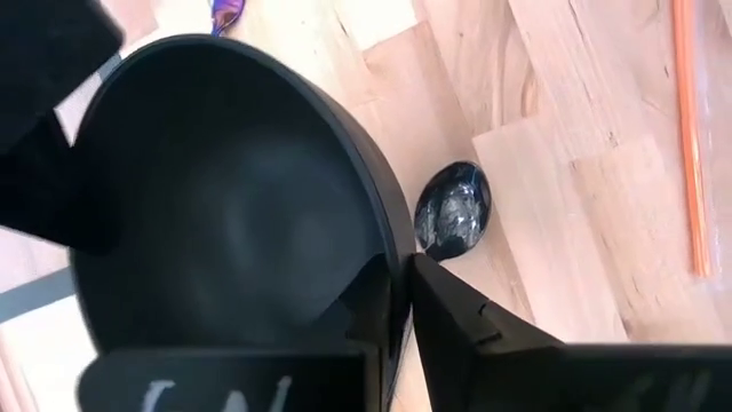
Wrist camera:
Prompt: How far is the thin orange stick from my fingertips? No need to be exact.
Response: 0.20 m

